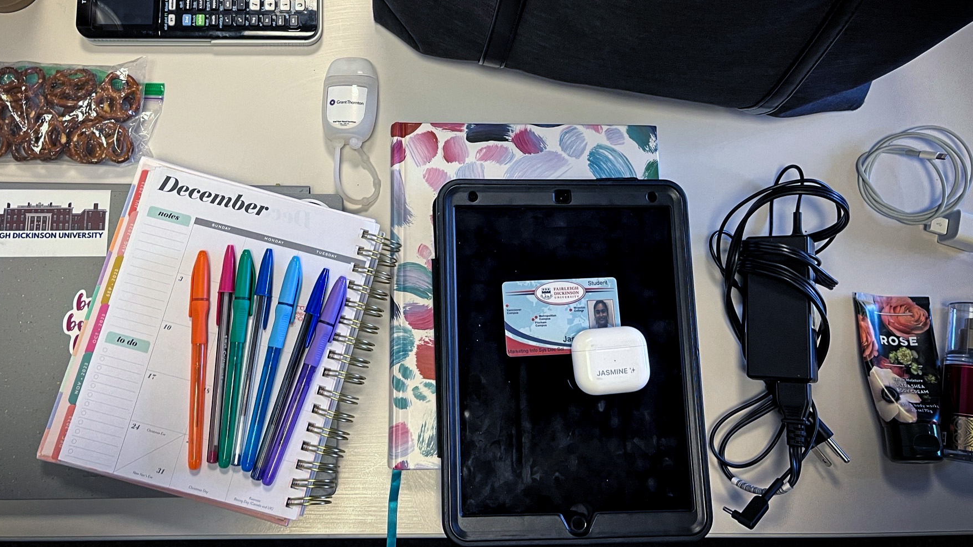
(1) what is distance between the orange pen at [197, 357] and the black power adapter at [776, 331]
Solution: approx. 41.7 cm
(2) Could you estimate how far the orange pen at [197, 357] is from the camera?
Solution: approx. 64.7 cm
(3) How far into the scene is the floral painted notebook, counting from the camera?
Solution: approx. 69.4 cm
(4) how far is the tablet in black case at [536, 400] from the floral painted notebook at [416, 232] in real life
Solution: approx. 15.3 cm
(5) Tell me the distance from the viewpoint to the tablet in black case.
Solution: approx. 63.4 cm
